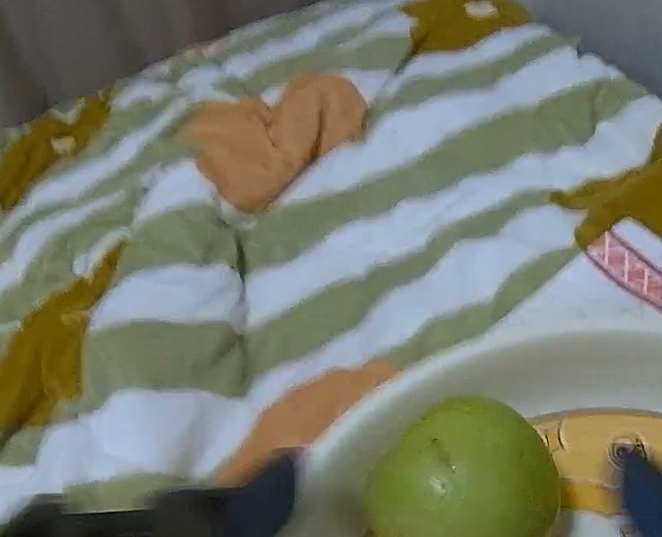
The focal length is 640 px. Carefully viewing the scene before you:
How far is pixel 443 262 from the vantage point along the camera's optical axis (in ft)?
1.600

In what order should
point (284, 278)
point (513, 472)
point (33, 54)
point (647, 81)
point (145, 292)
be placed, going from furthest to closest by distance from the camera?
1. point (33, 54)
2. point (647, 81)
3. point (284, 278)
4. point (145, 292)
5. point (513, 472)

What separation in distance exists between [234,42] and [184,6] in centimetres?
19.2

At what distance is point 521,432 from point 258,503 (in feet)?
0.257

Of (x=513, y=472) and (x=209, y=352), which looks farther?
(x=209, y=352)

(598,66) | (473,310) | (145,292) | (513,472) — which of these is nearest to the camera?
(513,472)

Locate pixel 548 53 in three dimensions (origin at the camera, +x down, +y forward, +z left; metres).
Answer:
(-0.268, 0.715, -0.254)

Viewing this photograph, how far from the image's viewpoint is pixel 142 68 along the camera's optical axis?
1.181m

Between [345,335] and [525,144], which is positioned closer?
[345,335]

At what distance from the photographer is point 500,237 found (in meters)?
0.478

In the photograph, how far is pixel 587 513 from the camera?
172 mm

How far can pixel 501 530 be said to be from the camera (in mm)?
146

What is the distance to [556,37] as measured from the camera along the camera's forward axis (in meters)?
0.741

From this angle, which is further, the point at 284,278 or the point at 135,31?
the point at 135,31

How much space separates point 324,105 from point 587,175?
0.317 metres

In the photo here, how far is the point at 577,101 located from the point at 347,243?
29.3 centimetres

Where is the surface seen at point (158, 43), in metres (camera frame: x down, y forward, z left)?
(-0.435, 1.164, 0.350)

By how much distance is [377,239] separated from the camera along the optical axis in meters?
0.593

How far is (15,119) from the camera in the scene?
3.693 feet

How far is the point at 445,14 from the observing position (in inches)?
34.57

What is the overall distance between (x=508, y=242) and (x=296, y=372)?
0.622 ft

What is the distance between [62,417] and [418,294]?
0.313 metres

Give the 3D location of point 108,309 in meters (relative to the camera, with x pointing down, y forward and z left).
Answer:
(0.033, 0.539, 0.197)
